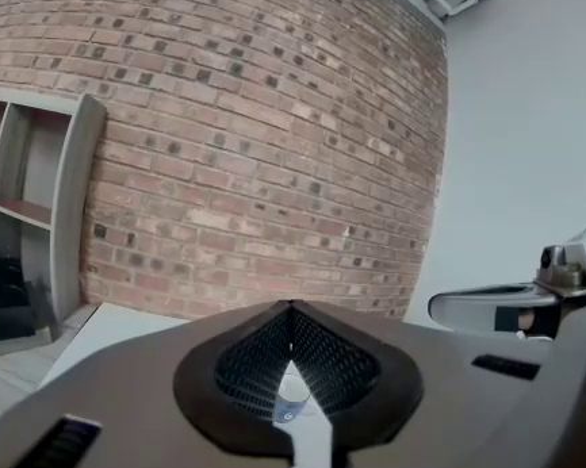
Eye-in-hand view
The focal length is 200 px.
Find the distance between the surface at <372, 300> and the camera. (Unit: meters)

0.874 meters or so.

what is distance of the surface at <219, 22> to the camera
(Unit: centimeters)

I'd estimate 41.3 centimeters.

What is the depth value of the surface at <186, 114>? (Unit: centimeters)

Looks like 46.6 centimeters.

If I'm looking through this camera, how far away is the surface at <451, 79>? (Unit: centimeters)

Maybe 79.4 centimeters.

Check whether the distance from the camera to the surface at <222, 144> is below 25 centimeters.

no

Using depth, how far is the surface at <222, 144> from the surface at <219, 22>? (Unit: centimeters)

That's roughly 41.5 centimeters.

